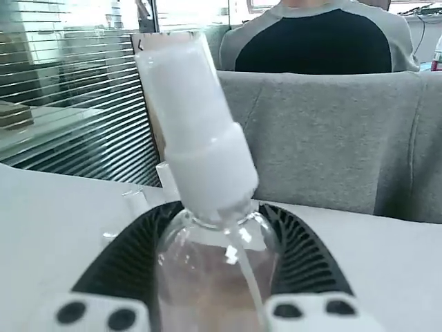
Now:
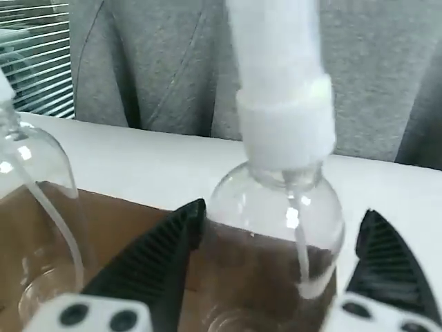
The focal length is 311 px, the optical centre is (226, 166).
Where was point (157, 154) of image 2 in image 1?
hidden
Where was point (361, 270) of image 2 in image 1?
on the gripper
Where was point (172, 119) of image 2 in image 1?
hidden
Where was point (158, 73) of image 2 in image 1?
hidden
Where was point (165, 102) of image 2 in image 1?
hidden
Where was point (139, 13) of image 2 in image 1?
hidden
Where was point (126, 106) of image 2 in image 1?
hidden
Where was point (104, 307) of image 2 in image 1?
on the gripper
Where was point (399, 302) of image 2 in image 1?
on the gripper
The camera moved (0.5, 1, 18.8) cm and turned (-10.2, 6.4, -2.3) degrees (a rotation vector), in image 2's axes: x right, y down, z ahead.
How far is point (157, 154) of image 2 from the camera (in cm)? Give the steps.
In image 1: hidden, so can't triangulate
Depth by eye ≈ 27.8 cm
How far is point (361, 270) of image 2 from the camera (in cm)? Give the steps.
In image 1: it moves with the camera, so can't triangulate
Depth by eye ≈ 8.8 cm
